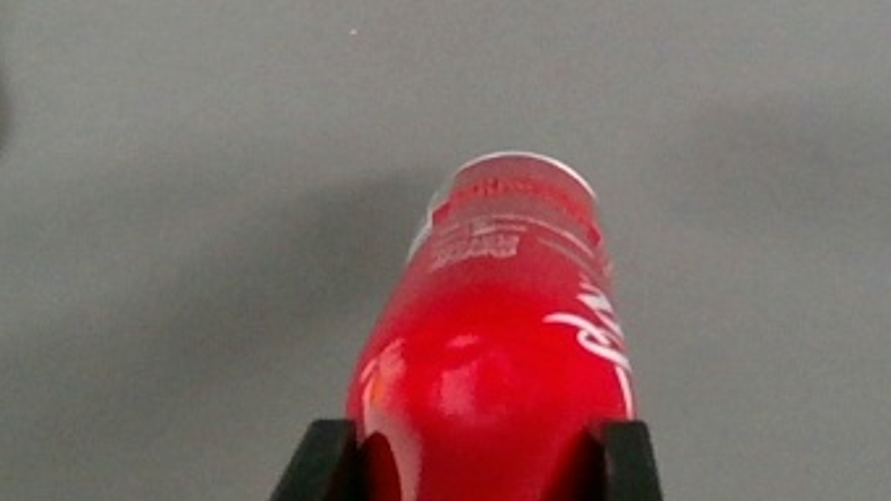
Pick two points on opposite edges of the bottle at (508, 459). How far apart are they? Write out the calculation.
Physical span: about 3.2 cm
Edge pixels: (364, 451), (592, 464)
Apparent span = sqrt((592 - 364)^2 + (464 - 451)^2) = 228 px
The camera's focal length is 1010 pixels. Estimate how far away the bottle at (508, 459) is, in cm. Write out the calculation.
Depth = focal length * physical span / apparent span = 1010 * 3.2 / 228 = 14.2 cm
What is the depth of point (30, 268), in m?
0.41
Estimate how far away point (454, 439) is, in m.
0.14
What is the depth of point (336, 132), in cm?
40.6
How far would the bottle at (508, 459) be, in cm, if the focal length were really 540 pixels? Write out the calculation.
Depth = focal length * physical span / apparent span = 540 * 3.2 / 228 = 7.6 cm
